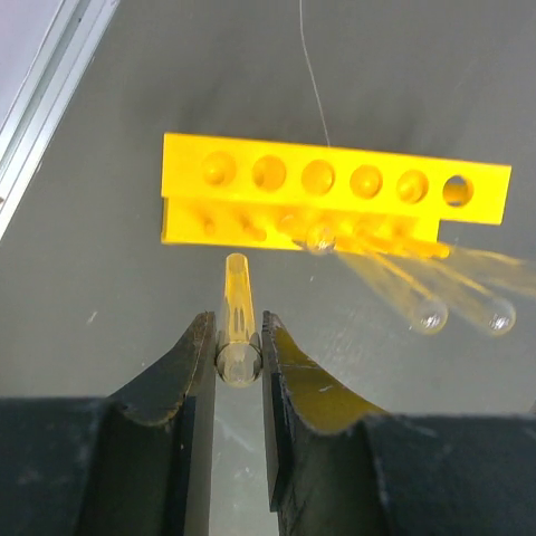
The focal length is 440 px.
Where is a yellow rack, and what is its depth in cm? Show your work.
Pixel: (332, 179)
Opposite edges: (162, 187), (503, 209)
Size in the image = sqrt((503 - 162)^2 + (209 - 187)^2) = 342 px
Physical size: about 22.8 cm
Distance from the camera = focal length * physical size / size in the image = 440 * 22.8 / 342 = 29.3 cm
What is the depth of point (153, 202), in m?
0.36
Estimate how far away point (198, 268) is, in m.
0.37
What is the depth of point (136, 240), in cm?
36.6
